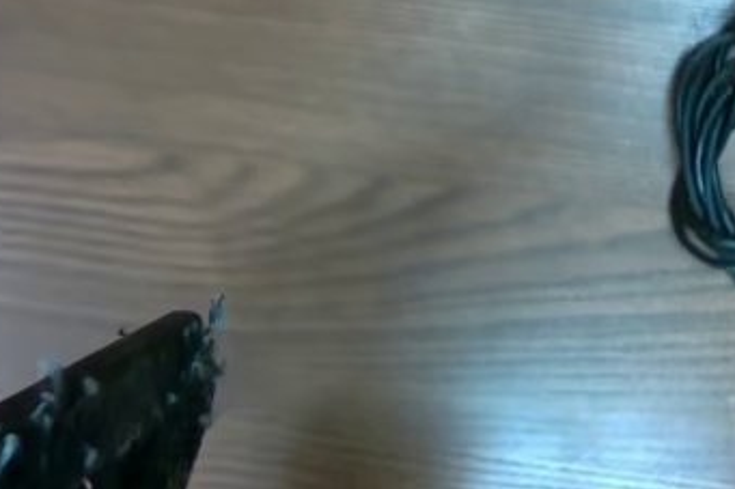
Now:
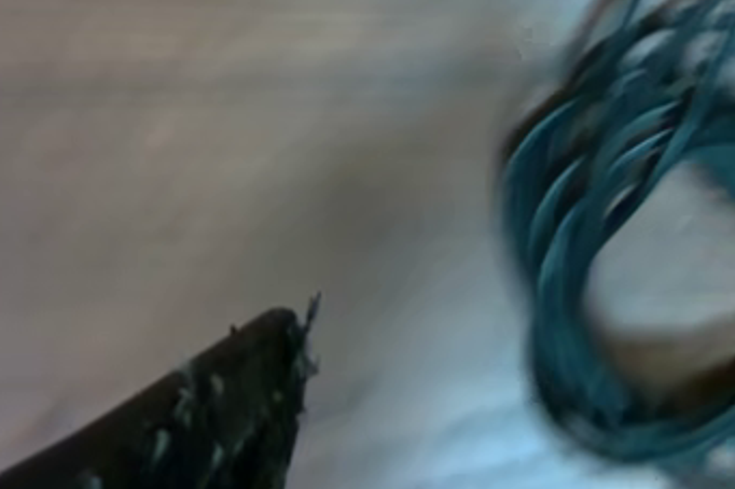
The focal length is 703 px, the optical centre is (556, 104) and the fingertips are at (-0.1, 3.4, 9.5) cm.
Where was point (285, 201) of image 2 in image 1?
[537, 78]
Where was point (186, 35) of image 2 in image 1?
out of view
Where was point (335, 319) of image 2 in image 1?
[555, 158]
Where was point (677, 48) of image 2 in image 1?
out of view
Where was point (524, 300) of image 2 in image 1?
[677, 163]
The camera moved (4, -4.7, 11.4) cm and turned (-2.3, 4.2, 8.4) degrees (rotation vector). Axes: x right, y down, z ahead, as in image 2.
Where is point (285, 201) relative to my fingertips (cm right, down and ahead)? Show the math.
In image 1: (537, 78)
Lens distortion: small
Corrected for the turn = (537, 78) rotated by (2.3, -4.2, -8.4) degrees = (480, 56)
Parallax in x = 480 - 285 = 195 px
Pixels from centre = 480 - 556 = -76 px
Depth = (focal length · move right - pixels from centre · move ahead) / parallax = (703 · 4 - (-76) · 11.4) / 195 = (2812 - (-866.4)) / 195 = 3678.4 / 195 = 18.9 cm
Right of the camera = (x - centre x) · depth / focal length = (285 - 556) · 18.9 / 703 = -7.3 cm
Down from the camera = (y - centre y) · depth / focal length = (201 - 104) · 18.9 / 703 = 2.6 cm
Offset = (right, down, depth) - fingertips = (-7.3, 2.6, 18.9) - (-0.1, 3.4, 9.5) = (-7.2, -0.8, 9.4) cm
Between the fingers? no
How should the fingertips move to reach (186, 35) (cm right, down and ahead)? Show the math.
In image 1: out of view, so can't triangulate
Depth by eye ≈ 18.5 cm
Right of the camera = (x - centre x) · depth / focal length = (186 - 556) · 18.5 / 703 = -9.7 cm
Down from the camera = (y - centre y) · depth / focal length = (35 - 104) · 18.5 / 703 = -1.8 cm
Offset = (right, down, depth) - fingertips = (-9.7, -1.8, 18.5) - (-0.1, 3.4, 9.5) = (-9.6, -5.2, 9.0) cm
Between the fingers? no
